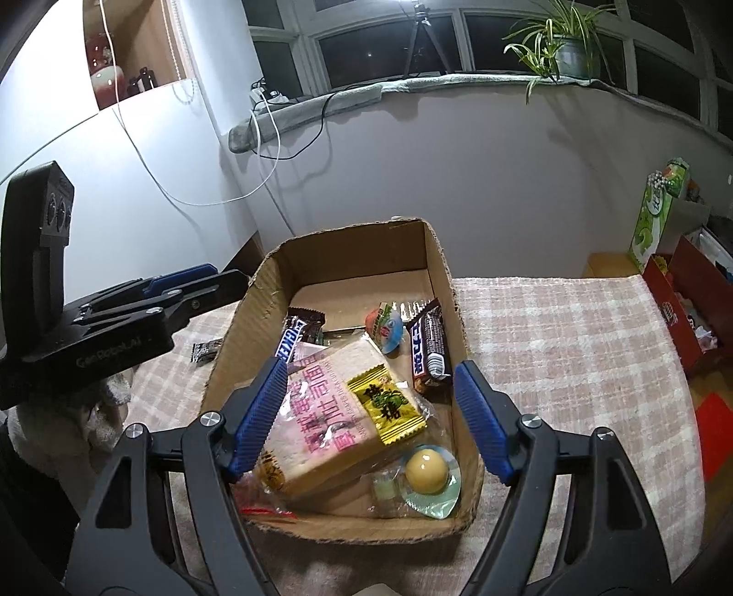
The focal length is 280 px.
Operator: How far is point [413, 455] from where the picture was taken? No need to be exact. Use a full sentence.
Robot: Judging by eye, point [413, 455] is 15 cm from the camera.
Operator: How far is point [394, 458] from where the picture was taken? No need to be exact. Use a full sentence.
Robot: Judging by eye, point [394, 458] is 15 cm from the camera.
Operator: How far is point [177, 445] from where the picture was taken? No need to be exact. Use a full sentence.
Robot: Judging by eye, point [177, 445] is 6 cm from the camera.
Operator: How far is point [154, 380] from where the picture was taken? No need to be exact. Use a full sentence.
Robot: Judging by eye, point [154, 380] is 26 cm from the camera.
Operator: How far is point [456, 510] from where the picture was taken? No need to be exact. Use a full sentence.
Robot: Judging by eye, point [456, 510] is 12 cm from the camera.
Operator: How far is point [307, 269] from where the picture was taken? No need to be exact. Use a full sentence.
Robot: Judging by eye, point [307, 269] is 31 cm from the camera.
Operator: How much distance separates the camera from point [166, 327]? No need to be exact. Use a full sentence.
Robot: Measured from the camera, point [166, 327] is 9 cm away.
